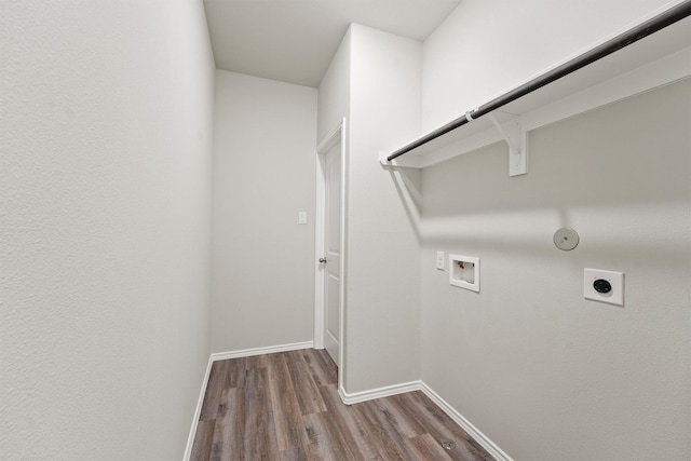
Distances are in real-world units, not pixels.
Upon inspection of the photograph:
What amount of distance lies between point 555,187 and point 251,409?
6.77ft

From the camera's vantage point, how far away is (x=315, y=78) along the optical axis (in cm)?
266

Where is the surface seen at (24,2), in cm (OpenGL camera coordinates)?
(-39, 28, -35)

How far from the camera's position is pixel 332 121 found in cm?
232

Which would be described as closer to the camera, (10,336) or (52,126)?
(10,336)

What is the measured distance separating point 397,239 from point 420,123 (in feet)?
2.84

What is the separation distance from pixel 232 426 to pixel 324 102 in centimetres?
251

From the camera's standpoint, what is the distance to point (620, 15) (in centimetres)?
100

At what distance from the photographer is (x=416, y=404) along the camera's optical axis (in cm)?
187

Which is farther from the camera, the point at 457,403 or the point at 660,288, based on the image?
the point at 457,403

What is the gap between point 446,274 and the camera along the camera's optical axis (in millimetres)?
1828

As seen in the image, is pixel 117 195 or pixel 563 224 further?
pixel 563 224

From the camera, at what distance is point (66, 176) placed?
1.47ft

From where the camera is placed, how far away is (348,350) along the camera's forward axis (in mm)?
1895

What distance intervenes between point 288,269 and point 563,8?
2479mm

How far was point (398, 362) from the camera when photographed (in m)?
2.01

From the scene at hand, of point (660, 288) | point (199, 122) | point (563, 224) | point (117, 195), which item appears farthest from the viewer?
point (199, 122)

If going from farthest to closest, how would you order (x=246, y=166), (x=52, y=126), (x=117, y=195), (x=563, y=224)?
(x=246, y=166) > (x=563, y=224) > (x=117, y=195) > (x=52, y=126)

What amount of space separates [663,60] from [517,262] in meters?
0.84

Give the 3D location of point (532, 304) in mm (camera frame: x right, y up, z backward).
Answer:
(843, -335, -1288)

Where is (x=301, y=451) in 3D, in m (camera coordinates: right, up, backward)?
(-0.22, -1.13, -1.47)

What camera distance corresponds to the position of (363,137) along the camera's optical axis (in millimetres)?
1938

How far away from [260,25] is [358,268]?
182cm
